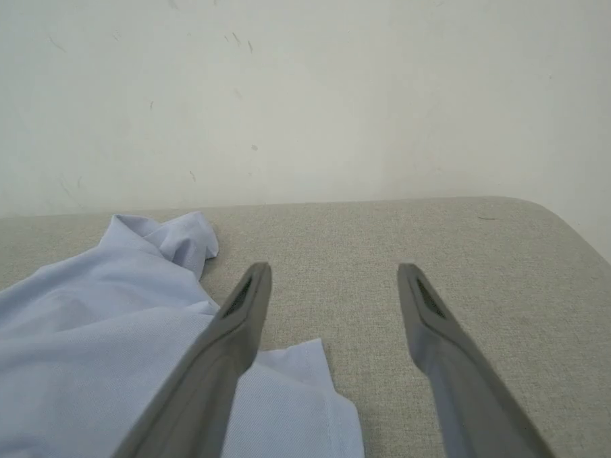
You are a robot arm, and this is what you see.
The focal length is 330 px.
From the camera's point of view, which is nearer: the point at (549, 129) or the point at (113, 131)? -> the point at (549, 129)
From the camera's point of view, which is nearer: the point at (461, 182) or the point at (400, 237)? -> the point at (400, 237)
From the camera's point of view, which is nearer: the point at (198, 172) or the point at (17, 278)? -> the point at (17, 278)
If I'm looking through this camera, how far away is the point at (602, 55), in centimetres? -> about 43.6 cm
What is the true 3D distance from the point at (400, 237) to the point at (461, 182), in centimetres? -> about 27.5 cm
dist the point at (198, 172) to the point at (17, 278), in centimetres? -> about 31.7 cm
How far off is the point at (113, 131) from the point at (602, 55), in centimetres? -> about 78.2 cm
